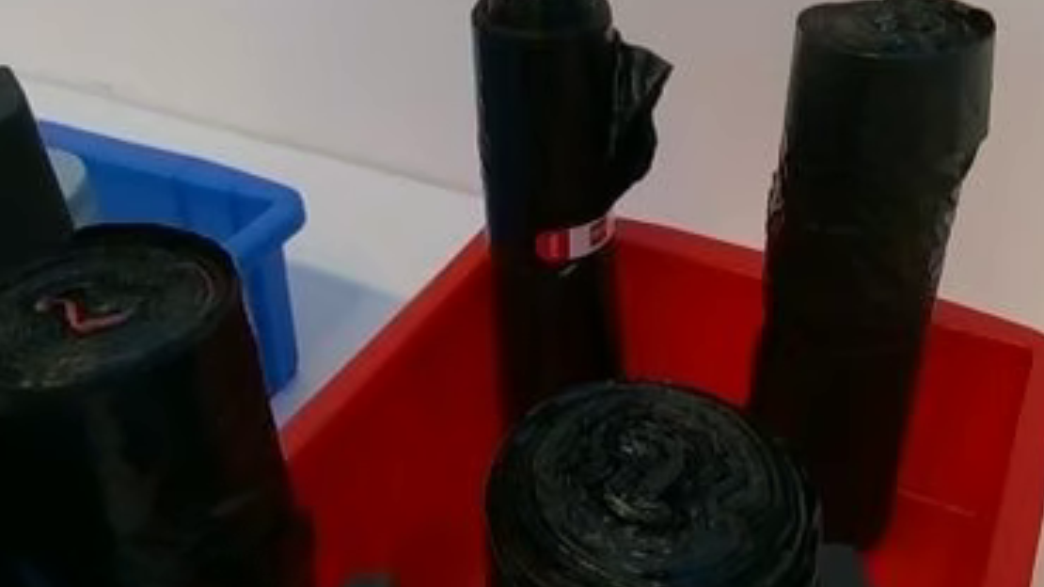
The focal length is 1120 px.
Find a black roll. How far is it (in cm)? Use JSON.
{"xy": [884, 128], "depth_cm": 25.5}
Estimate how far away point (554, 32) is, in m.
0.283
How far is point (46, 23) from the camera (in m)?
0.579
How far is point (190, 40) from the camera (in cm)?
53.9
